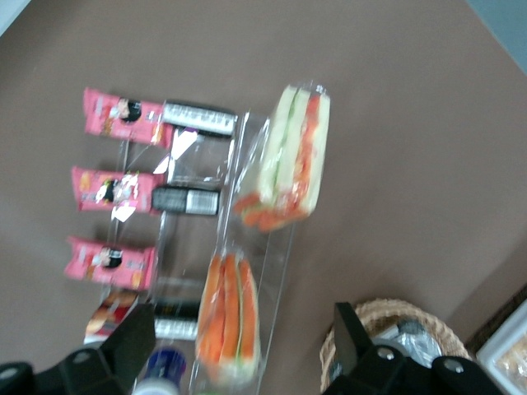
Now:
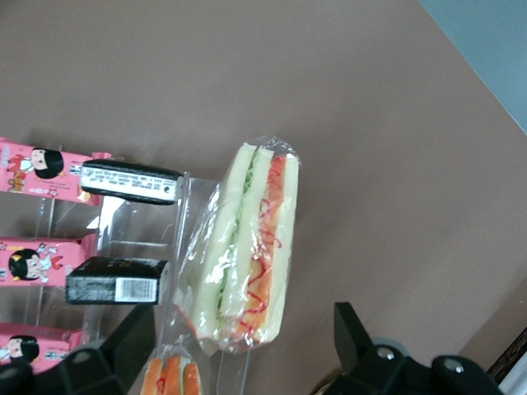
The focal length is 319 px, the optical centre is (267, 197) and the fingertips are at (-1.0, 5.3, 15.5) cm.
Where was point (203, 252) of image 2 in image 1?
[261, 153]
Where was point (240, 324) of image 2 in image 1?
[290, 196]
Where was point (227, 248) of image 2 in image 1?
[279, 149]
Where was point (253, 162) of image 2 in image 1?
[295, 99]
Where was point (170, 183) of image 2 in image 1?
[229, 117]
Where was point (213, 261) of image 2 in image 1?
[269, 156]
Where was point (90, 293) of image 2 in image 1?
[168, 202]
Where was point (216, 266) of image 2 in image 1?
[271, 159]
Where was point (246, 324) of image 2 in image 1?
[294, 195]
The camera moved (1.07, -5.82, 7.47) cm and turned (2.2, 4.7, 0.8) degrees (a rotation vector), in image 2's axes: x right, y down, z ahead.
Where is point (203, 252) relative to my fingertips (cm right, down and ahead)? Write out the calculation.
Same point in image 1: (261, 153)
Lens distortion: small
Without the rotation = (261, 153) rotated by (-2.2, -4.7, -0.8) degrees = (234, 166)
Parallax in y = 166 - 252 = -86 px
Pixels from centre = 166 - 197 = -31 px
Depth = (focal length * move down - pixels from centre * move ahead) / parallax = (319 * (-5.82) - (-31) * 7.47) / (-86) = (-1856.58 - (-231.57)) / (-86) = -1625.01 / (-86) = 18.9 cm
Right of the camera = (x - centre x) * depth / focal length = (203 - 267) * 18.9 / 319 = -3.8 cm
Down from the camera = (y - centre y) * depth / focal length = (252 - 197) * 18.9 / 319 = 3.3 cm
From the fingertips = (right, down, depth) - fingertips = (-3.8, 3.3, 18.9) - (-1.0, 5.3, 15.5) = (-2.8, -2.0, 3.4) cm
Is that point where the fingertips would close? no
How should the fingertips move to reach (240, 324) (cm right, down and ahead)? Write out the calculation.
Same point in image 1: (290, 196)
Lens distortion: small
Without the rotation = (290, 196) rotated by (-2.2, -4.7, -0.8) degrees = (264, 208)
Parallax in y = 208 - 324 = -116 px
Pixels from centre = 208 - 197 = 11 px
Depth = (focal length * move down - pixels from centre * move ahead) / parallax = (319 * (-5.82) - 11 * 7.47) / (-116) = (-1856.58 - 82.17) / (-116) = -1938.75 / (-116) = 16.7 cm
Right of the camera = (x - centre x) * depth / focal length = (240 - 267) * 16.7 / 319 = -1.4 cm
Down from the camera = (y - centre y) * depth / focal length = (324 - 197) * 16.7 / 319 = 6.6 cm
From the fingertips = (right, down, depth) - fingertips = (-1.4, 6.6, 16.7) - (-1.0, 5.3, 15.5) = (-0.4, 1.3, 1.2) cm
Is that point where the fingertips would close? maybe
